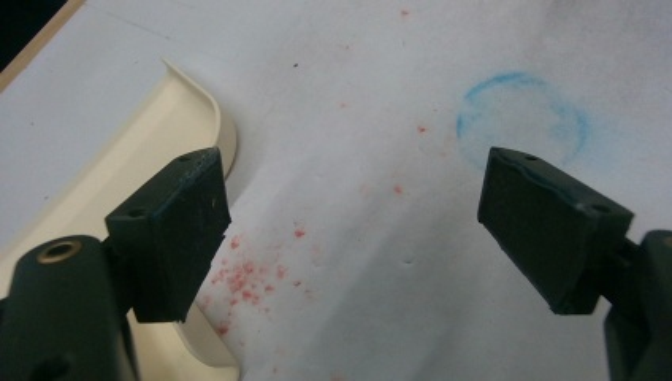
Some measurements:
the spot at pixel (572, 280) depth from viewpoint: 7 cm
far object the spot at pixel (550, 75) vs the spot at pixel (42, 313): the spot at pixel (550, 75)
which nearer the spot at pixel (354, 200) or the spot at pixel (249, 50): the spot at pixel (354, 200)
depth at the spot at pixel (332, 238): 14 cm
viewer distance to the spot at pixel (566, 15): 15 cm
Euclidean the spot at pixel (550, 75)–the spot at pixel (354, 200): 9 cm
estimated 3D distance, the spot at pixel (572, 280) to the spot at pixel (42, 313): 10 cm
